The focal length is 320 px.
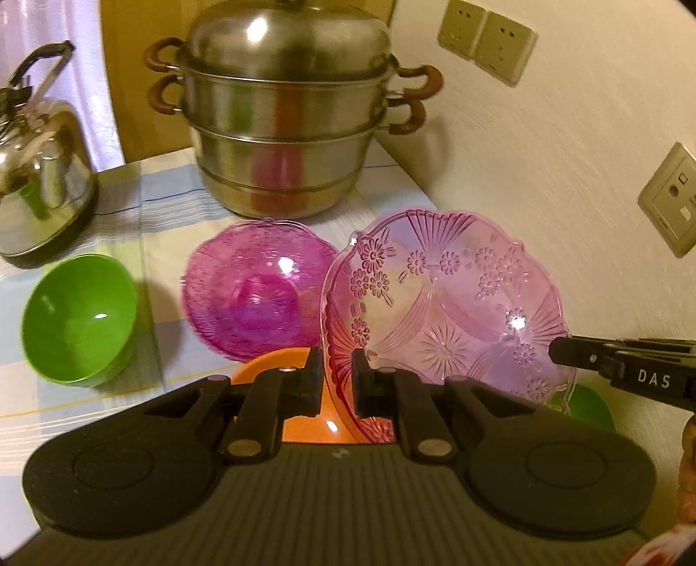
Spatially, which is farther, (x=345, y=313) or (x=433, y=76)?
(x=433, y=76)

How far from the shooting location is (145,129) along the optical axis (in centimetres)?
45.7

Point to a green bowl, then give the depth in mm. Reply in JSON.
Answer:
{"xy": [78, 317], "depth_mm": 290}

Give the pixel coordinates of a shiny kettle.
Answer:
(39, 173)

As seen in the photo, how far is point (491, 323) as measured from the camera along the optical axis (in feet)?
0.725

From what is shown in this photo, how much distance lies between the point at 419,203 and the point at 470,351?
37.0 centimetres

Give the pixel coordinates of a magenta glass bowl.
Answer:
[257, 291]

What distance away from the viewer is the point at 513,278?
217mm

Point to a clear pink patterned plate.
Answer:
(443, 304)

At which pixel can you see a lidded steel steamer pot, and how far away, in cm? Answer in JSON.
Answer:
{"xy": [291, 130], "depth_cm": 32.6}

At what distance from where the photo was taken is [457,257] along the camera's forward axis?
0.733 feet

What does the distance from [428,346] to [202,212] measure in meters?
0.378

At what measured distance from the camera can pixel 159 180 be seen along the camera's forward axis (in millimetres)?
470

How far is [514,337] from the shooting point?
21.4 cm

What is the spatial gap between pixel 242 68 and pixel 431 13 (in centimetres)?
36.9

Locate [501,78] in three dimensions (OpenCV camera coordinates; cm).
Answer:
(22.3, -27.3, 34.9)

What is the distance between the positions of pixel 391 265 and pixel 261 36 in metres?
0.259

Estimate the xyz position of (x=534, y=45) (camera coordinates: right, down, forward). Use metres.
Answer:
(0.248, -0.293, 0.280)

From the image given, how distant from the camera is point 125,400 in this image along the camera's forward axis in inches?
10.72

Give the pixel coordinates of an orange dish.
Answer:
(283,361)

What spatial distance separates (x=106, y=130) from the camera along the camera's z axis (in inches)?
40.95

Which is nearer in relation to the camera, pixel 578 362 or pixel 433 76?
pixel 578 362

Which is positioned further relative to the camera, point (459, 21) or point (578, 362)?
point (459, 21)
